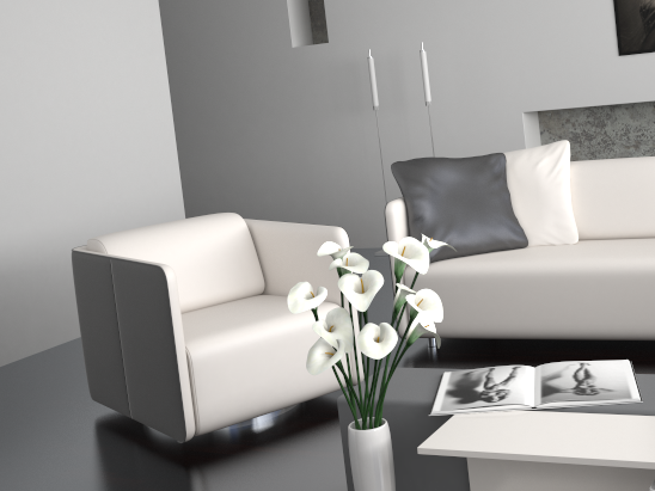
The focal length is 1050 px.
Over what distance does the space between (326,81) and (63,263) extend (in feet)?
8.40

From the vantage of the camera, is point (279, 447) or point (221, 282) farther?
point (221, 282)

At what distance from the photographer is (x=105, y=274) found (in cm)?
399

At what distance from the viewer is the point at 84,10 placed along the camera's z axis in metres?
5.82

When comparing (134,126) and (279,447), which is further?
(134,126)

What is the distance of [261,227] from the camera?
14.5ft

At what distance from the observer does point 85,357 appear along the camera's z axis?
431cm

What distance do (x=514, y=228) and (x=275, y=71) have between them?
3.46m

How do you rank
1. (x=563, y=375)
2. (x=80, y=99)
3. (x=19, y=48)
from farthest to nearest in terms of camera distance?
(x=80, y=99) → (x=19, y=48) → (x=563, y=375)

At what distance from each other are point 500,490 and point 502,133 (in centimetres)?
431

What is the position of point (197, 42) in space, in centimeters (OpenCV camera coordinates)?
(-99, -155, 799)

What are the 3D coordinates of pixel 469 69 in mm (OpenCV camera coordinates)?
(938, -1163, 6862)

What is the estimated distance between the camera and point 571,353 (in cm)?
430

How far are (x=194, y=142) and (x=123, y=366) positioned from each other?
4.37 metres

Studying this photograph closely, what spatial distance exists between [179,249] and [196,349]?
0.71 metres

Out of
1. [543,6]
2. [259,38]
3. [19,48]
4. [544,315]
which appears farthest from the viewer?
[259,38]

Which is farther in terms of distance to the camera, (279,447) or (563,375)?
(279,447)

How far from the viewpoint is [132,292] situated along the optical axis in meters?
3.80

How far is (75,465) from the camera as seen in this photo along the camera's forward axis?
376 centimetres

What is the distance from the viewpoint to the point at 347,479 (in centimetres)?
308

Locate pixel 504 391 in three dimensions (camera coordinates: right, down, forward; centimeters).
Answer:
(48, 39, 285)

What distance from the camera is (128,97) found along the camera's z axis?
6115mm

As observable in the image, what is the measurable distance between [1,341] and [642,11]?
4.06 metres
